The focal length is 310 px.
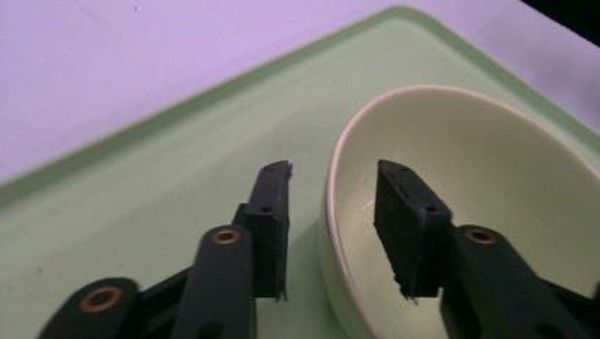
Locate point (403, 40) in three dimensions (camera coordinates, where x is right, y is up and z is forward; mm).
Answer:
(89, 111, 266)

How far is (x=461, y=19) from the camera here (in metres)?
0.32

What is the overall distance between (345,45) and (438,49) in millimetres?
94

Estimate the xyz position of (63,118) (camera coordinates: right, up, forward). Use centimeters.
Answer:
(-11.7, 2.6, 15.3)

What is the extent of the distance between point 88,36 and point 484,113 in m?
0.22

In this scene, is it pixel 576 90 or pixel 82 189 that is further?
pixel 576 90

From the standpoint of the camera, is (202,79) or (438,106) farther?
(202,79)

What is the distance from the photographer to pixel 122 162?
0.15 metres

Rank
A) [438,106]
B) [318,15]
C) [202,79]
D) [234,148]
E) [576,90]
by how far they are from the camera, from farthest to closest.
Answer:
[576,90] > [318,15] > [202,79] > [234,148] > [438,106]

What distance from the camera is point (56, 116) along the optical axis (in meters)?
0.15

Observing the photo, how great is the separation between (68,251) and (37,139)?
6.0cm

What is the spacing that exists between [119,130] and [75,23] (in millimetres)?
99

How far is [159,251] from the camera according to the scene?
0.426 feet

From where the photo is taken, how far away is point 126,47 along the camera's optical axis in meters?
0.19

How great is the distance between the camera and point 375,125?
114mm

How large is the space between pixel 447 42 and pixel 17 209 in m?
0.32

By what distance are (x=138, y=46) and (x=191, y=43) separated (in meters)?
0.03

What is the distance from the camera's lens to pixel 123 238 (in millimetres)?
129

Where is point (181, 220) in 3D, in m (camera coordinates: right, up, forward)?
(-0.053, -0.023, 0.139)

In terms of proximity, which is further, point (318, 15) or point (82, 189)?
point (318, 15)

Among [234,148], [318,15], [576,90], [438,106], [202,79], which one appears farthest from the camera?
[576,90]

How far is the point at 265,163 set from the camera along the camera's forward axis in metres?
0.17

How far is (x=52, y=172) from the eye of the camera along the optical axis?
129mm
